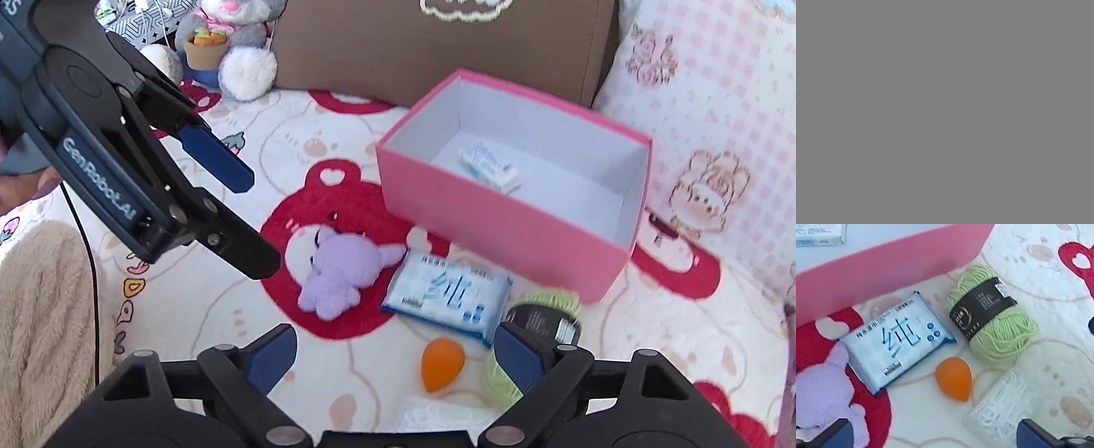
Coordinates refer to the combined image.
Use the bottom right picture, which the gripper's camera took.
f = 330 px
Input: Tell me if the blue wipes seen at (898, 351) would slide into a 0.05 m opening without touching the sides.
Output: nope
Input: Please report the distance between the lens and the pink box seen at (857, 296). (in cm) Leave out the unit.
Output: 39.1
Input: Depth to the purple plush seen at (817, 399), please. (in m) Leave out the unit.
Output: 0.322
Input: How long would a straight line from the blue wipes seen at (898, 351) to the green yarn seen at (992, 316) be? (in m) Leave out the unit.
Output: 0.115
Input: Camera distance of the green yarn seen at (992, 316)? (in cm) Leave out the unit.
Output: 36.2
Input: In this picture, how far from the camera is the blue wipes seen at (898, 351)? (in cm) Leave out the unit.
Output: 38.0
